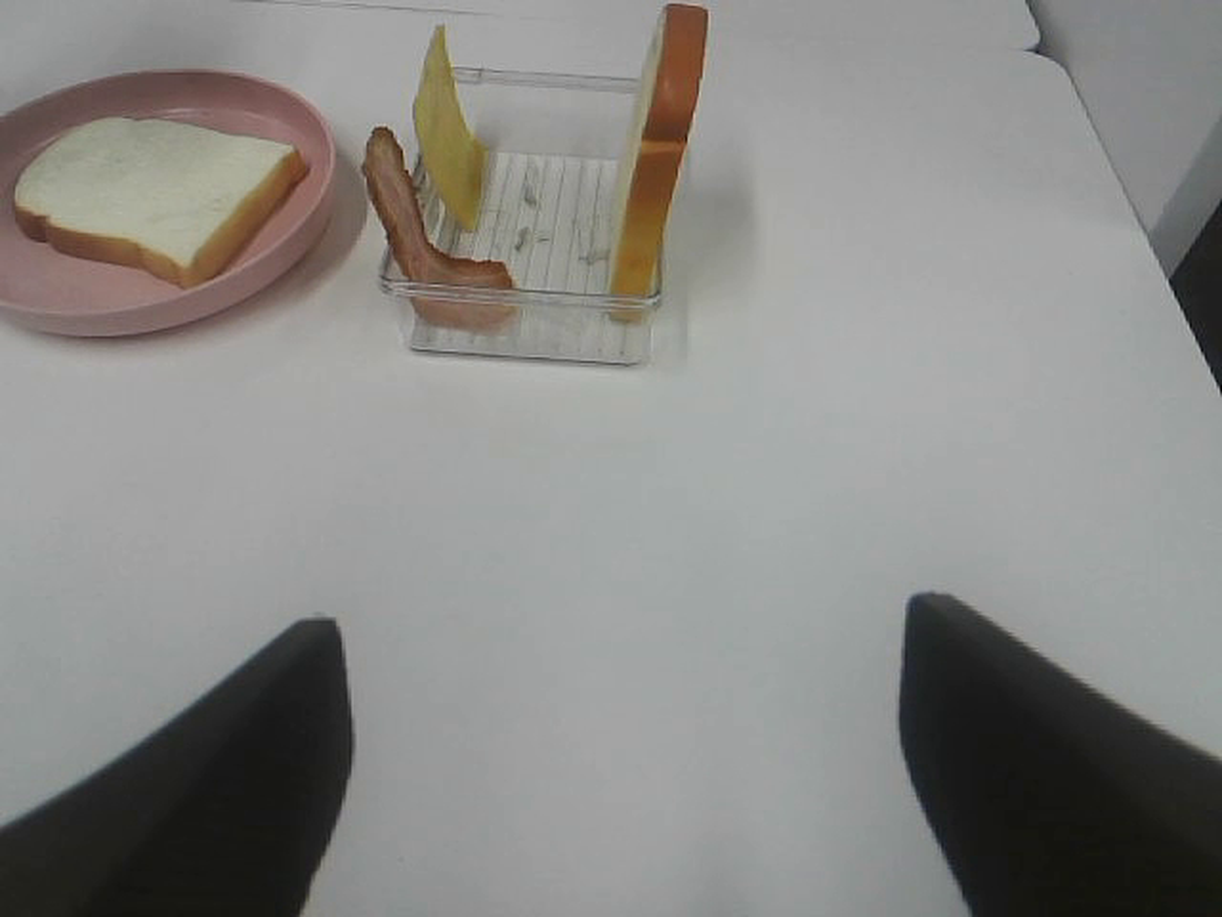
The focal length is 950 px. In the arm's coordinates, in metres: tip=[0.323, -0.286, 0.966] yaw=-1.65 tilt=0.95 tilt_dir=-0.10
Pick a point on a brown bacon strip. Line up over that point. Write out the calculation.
Brown bacon strip: pixel (388, 180)
Where the gripper would land: (572, 915)
Error right in the picture ≈ -0.089 m
Error up in the picture ≈ 0.296 m
Picture right, in the arm's axes = (cos(yaw), sin(yaw)) = (cos(-1.65), sin(-1.65)) = (-0.079, -0.997)
Picture up, in the arm's axes = (-sin(yaw), cos(yaw)) = (0.997, -0.079)
Move = error right × picture right + error up × picture up = -0.089 × (-0.079, -0.997) + 0.296 × (0.997, -0.079) = (0.302, 0.065) m
New position = tip + move = (0.323, -0.286) + (0.302, 0.065) = (0.625, -0.221) m
Distance to move = √(0.302² + 0.065²) = 0.309 m
Lined up already (within 0.02 m)? 0.309 ≥ 0.02, so no
